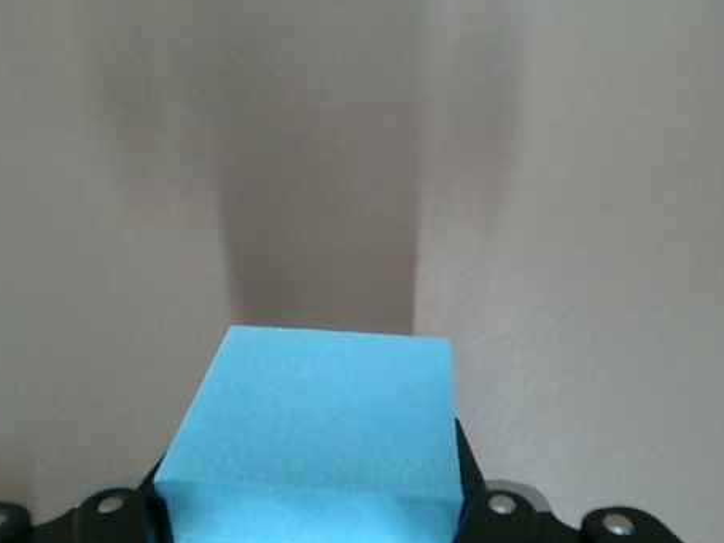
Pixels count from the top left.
What's the depth to the point at 69,324?
(A) 51.3 cm
(B) 24.0 cm
(B)
Estimate, in the real 3D scene, the distance from the point at 69,324 to the point at 638,491.
(A) 22.9 cm
(B) 11.8 cm
(C) 44.4 cm
(A)
How much distance separates the camera from the point at 0,32?
(A) 21.2 cm
(B) 10.0 cm
(C) 14.5 cm
(A)
Depth of the point at 116,3 from the viewer?
(A) 67.3 cm
(B) 11.4 cm
(C) 37.2 cm
(D) 20.6 cm
(D)
What's the range from the camera to the point at 638,491?
(A) 12.7 cm
(B) 24.0 cm
(B)
From this vantage point, how far off is the point at 404,523?
(A) 3.0 cm
(B) 7.4 cm
(C) 4.7 cm
(D) 11.5 cm
(D)
What depth does the camera see the point at 167,193 at?
(A) 22.3 cm
(B) 11.8 cm
(A)
How far is it from the point at 116,3 over to the point at 167,193?
(A) 4.4 cm
(B) 6.7 cm
(B)
